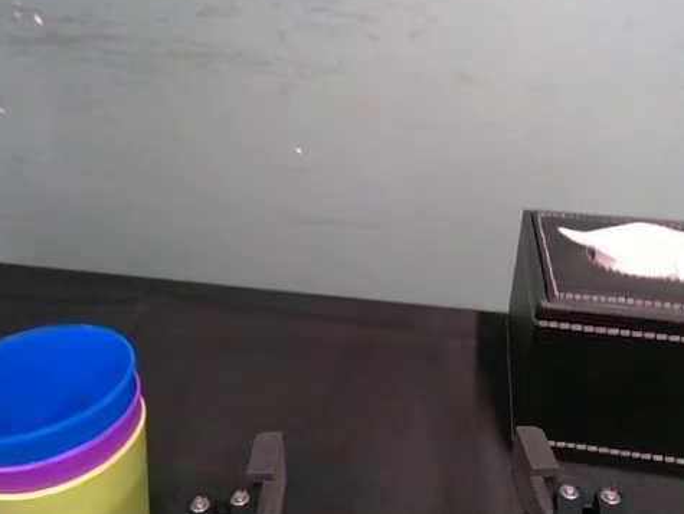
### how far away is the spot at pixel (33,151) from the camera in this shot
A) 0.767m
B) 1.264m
A

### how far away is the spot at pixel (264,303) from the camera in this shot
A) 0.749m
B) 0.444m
B

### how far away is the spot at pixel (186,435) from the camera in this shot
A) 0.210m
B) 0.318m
B

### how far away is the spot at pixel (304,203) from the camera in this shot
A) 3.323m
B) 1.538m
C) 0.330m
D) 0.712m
D

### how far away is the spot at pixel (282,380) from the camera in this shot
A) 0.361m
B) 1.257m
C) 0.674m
A

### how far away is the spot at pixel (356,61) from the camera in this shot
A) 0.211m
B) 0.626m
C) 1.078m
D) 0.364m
B

